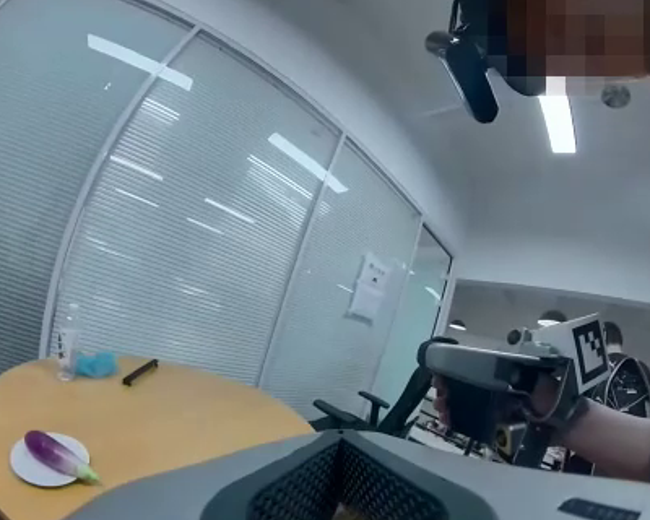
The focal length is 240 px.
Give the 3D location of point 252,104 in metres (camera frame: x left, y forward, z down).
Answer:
(0.400, 1.280, -0.874)

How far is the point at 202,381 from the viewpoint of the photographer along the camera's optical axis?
0.924 meters

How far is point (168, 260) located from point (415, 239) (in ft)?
6.415

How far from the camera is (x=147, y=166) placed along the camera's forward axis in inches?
38.61

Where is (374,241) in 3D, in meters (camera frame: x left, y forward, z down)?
(-0.377, 1.874, -0.148)

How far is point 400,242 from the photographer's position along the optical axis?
207.8 centimetres

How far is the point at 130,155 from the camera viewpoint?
0.933 metres

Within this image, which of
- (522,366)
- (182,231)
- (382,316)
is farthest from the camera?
(382,316)

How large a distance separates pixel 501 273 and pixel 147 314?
3152 millimetres

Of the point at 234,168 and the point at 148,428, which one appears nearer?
the point at 148,428

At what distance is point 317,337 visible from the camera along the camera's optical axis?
1.552 meters

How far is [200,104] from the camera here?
3.654ft

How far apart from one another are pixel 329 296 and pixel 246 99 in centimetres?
127.2

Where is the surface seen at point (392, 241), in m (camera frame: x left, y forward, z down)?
(-0.556, 2.011, -0.164)

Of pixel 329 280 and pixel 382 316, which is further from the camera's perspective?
pixel 382 316

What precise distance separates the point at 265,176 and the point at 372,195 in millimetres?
858

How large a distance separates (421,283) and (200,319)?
2.024m

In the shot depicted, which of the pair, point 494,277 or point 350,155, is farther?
point 494,277

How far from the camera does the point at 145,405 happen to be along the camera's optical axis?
0.561m

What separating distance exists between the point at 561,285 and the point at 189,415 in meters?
3.057

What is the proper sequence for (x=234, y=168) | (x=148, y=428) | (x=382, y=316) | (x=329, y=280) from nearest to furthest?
(x=148, y=428)
(x=234, y=168)
(x=329, y=280)
(x=382, y=316)

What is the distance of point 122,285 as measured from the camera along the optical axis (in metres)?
0.912

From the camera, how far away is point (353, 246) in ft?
5.699
